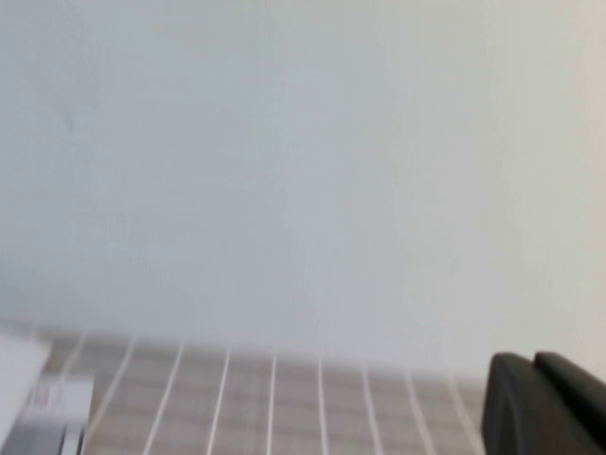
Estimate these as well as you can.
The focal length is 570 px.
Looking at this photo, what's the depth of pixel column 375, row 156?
545 millimetres
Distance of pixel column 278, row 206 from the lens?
565 millimetres
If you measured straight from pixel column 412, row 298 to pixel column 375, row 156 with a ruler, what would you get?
158 millimetres
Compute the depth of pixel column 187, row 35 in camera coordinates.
496 millimetres
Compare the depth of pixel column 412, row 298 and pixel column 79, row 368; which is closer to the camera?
pixel column 79, row 368
